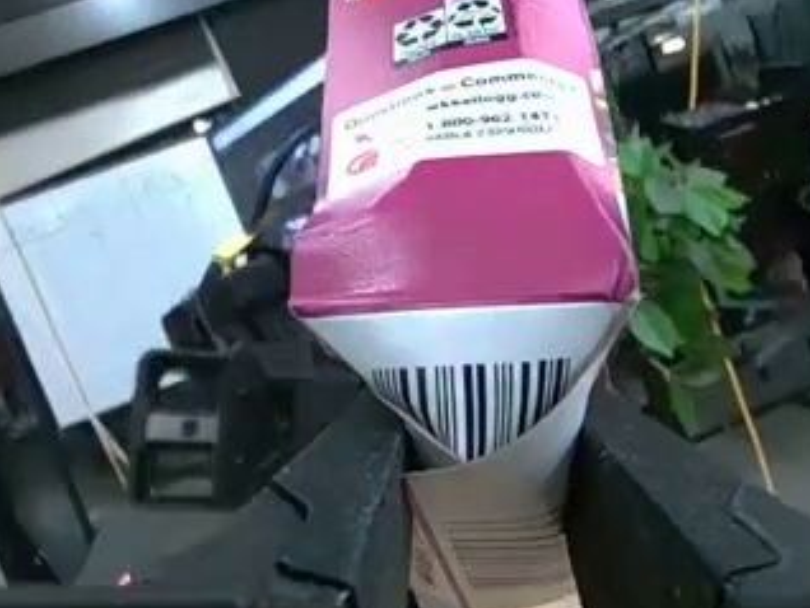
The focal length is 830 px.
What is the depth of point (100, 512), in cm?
341.6
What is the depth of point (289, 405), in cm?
28.0
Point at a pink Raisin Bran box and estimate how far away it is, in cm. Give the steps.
Position in the image: (464, 273)
Opposite edges: (293, 270), (622, 212)
Apparent size = √((622 - 293)² + (270 - 212)²) = 334 px
Actual size ≈ 3.6 cm
Distance = focal length × actual size / apparent size = 830 × 3.6 / 334 = 8.9 cm
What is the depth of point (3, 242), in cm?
334.0
